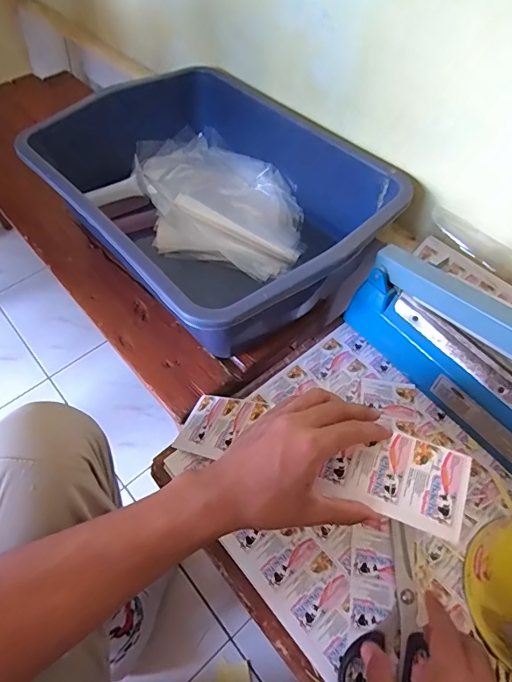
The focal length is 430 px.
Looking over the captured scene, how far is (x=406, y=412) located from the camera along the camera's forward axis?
0.53 m

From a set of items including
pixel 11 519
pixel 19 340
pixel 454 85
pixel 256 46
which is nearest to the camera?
pixel 11 519

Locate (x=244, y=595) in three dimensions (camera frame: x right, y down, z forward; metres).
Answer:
(-0.011, 0.256, 0.432)

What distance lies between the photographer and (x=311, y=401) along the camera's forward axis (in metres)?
0.38

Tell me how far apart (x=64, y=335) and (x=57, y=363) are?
0.230ft

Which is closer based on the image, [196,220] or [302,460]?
[302,460]

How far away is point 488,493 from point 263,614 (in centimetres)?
27.4

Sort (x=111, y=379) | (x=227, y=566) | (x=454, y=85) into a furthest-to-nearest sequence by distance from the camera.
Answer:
(x=111, y=379)
(x=454, y=85)
(x=227, y=566)

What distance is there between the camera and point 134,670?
62.8 cm

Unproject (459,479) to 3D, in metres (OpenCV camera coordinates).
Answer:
(0.175, 0.120, 0.369)

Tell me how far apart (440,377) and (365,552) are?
21.2 cm

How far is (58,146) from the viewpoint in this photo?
675 mm

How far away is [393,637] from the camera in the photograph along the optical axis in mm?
398

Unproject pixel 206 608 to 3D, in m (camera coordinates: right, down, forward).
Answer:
(-0.078, 0.420, 0.673)

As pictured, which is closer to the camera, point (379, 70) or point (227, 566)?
point (227, 566)

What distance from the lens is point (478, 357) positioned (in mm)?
473

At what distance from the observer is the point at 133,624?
0.57 metres

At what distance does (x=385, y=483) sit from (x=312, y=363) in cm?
22.3

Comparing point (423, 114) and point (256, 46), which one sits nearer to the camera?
point (423, 114)

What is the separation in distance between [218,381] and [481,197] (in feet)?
1.33

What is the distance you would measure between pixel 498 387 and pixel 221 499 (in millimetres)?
325

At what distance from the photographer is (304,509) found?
1.095 ft

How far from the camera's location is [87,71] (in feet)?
3.50
